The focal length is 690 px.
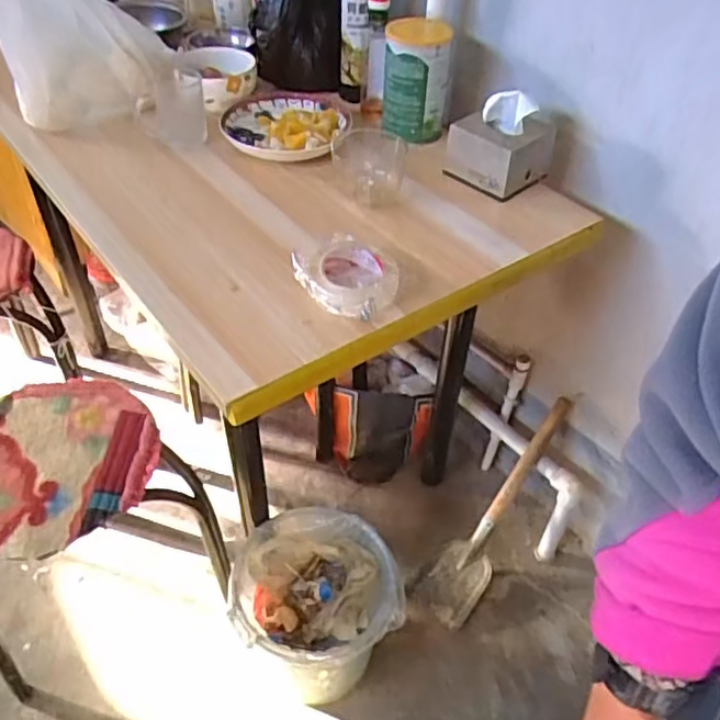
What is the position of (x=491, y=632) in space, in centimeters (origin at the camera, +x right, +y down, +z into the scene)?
(23.7, 49.3, 124.1)

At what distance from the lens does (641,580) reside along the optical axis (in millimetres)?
407

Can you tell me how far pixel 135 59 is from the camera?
1.01m

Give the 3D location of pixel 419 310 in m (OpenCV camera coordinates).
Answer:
(0.069, -0.058, 0.791)

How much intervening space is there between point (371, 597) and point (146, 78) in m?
0.86

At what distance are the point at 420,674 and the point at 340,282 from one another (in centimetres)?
77.3

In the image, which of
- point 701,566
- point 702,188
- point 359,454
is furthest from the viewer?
point 359,454

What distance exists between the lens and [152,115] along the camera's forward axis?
0.99 metres

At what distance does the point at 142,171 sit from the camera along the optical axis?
947mm

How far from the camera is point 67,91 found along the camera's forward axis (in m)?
0.99

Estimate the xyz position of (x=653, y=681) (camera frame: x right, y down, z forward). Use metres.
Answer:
(0.176, 0.193, 0.412)

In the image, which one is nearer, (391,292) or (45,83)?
(391,292)

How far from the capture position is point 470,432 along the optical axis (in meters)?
1.54

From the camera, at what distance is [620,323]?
3.470 feet

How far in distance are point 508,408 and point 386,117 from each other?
60.5cm

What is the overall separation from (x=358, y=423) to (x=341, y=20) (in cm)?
73.0

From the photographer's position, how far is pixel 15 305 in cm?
120.2

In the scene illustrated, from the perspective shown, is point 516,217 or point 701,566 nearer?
point 701,566

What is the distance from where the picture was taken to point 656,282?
1.01m

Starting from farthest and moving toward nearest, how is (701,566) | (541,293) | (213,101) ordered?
1. (541,293)
2. (213,101)
3. (701,566)

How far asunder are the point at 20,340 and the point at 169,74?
881 millimetres

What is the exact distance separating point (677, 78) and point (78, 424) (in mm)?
941

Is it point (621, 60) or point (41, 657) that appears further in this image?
point (41, 657)
